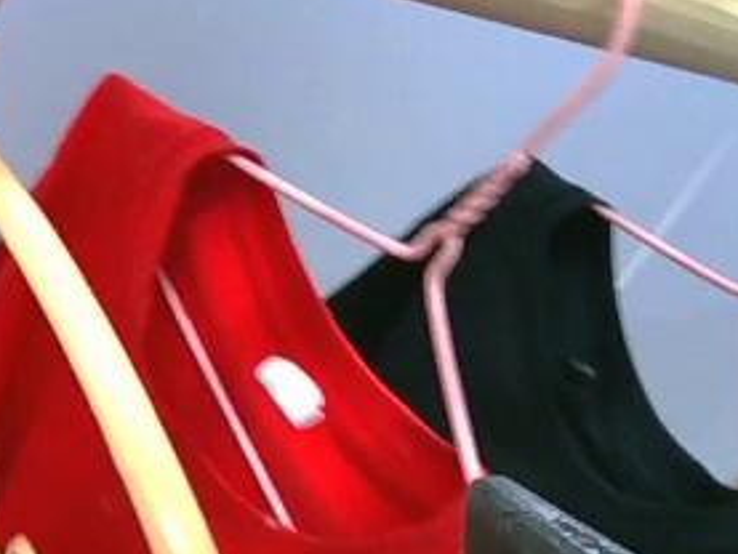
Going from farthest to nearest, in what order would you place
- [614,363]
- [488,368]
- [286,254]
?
[488,368] → [614,363] → [286,254]

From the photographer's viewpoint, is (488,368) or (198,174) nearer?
(198,174)

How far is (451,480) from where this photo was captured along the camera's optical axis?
0.330 meters

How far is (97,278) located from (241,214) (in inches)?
2.97

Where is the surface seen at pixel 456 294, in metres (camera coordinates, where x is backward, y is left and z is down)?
(-0.587, -0.047, 0.010)

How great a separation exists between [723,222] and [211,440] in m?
0.705

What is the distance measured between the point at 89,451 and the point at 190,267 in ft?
0.339

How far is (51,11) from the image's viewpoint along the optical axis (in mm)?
579

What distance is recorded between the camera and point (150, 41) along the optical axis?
2.048 ft

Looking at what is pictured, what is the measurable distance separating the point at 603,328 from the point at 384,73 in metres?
0.299

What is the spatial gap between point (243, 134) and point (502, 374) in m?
0.275

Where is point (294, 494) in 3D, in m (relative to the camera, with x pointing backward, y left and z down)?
(-0.359, 0.026, 0.076)

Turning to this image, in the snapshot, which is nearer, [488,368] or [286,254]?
[286,254]

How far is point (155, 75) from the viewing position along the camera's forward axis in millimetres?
643

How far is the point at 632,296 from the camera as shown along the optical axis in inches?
41.01

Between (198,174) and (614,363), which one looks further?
(614,363)

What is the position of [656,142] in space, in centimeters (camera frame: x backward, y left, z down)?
(-93.0, -23.9, -11.3)

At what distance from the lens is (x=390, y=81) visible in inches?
29.13

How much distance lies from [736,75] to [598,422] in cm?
20.0

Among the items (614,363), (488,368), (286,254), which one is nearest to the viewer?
(286,254)

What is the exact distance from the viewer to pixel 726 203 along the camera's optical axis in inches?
38.33

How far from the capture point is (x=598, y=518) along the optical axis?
43.4 centimetres

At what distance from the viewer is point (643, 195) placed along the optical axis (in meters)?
0.973
